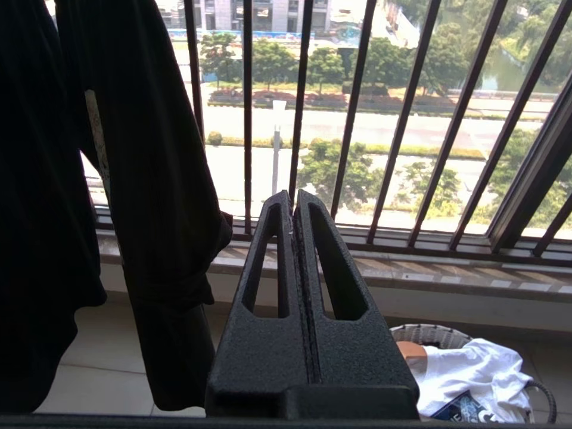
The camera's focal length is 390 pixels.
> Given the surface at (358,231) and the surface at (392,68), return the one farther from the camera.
the surface at (358,231)
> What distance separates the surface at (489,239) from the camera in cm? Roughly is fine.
125 centimeters
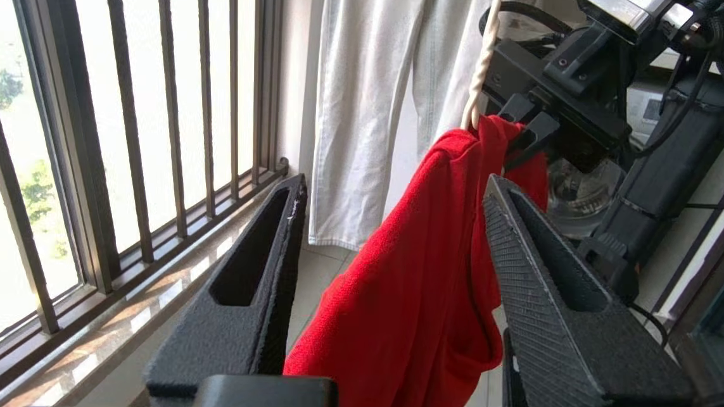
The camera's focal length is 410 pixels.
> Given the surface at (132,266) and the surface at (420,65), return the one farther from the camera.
the surface at (132,266)
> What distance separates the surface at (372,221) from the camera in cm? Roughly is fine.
99 centimeters
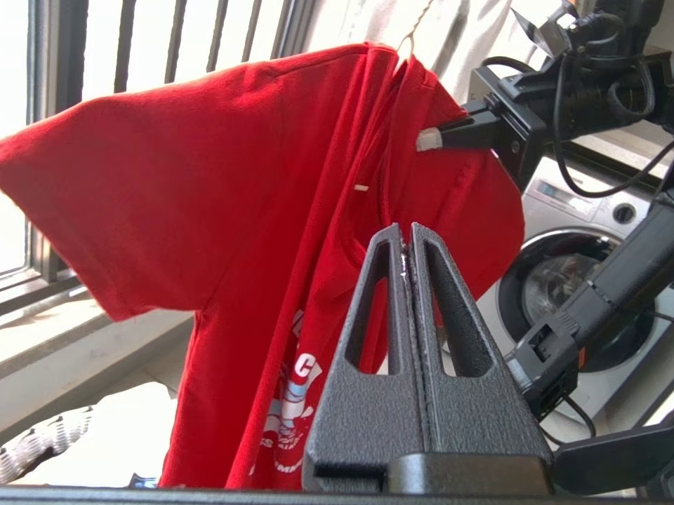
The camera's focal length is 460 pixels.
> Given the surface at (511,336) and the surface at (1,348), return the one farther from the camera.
the surface at (511,336)
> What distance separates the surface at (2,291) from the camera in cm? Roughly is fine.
95 centimeters
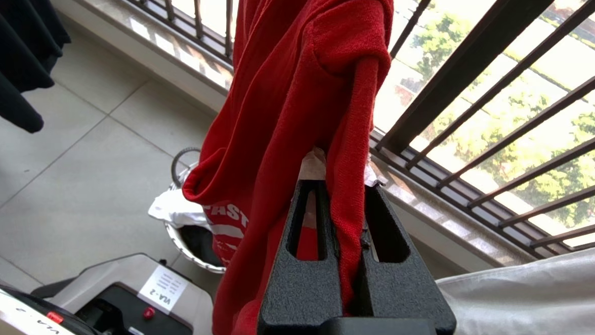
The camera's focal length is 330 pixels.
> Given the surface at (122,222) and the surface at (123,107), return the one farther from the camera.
the surface at (123,107)
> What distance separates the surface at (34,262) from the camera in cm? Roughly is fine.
107 centimeters
